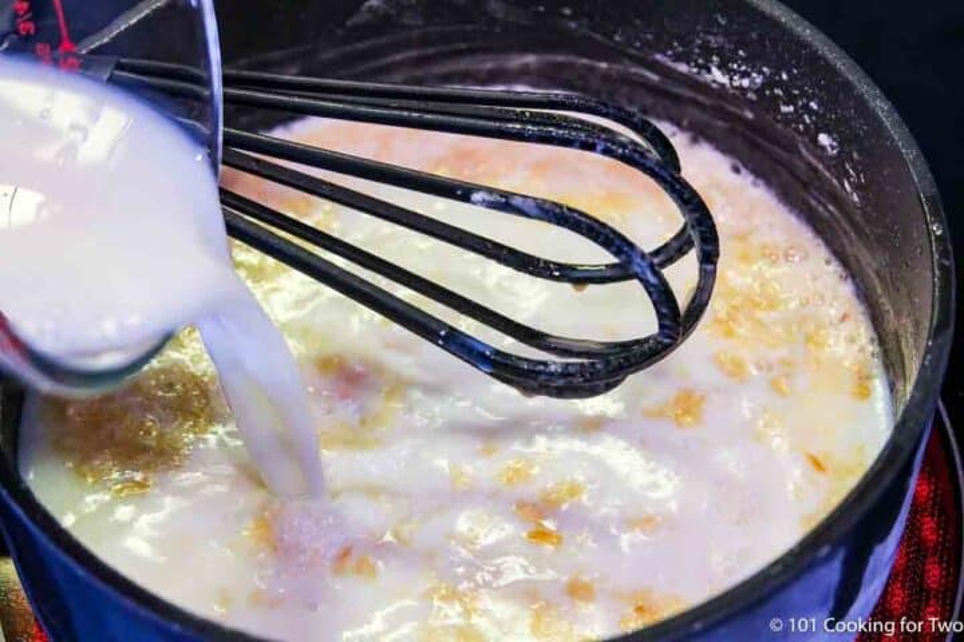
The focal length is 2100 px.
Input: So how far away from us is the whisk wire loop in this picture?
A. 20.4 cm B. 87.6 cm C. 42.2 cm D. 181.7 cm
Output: C
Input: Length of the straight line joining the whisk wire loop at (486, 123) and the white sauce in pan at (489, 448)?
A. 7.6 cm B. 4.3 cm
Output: A
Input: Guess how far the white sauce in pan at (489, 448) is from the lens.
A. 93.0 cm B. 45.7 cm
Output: B
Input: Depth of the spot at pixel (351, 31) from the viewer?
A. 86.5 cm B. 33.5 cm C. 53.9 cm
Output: C
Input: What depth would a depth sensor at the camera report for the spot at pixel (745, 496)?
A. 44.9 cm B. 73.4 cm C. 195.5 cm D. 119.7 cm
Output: A
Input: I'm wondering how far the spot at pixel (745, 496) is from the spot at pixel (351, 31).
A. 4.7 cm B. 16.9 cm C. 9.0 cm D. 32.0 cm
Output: B
